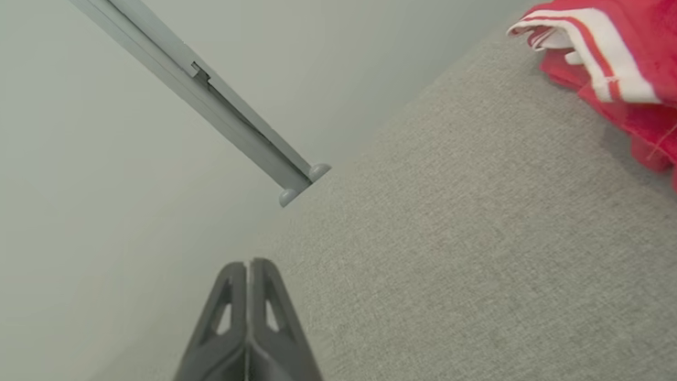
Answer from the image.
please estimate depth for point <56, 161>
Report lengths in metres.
Around 0.713 meters.
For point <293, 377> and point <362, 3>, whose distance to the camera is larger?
Point <362, 3>.
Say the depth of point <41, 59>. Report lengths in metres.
Around 0.640 meters.
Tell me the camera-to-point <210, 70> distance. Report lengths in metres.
Around 0.692 meters.
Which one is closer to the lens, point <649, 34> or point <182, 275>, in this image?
Point <649, 34>.
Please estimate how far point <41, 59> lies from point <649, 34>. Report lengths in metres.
Around 0.736 meters.
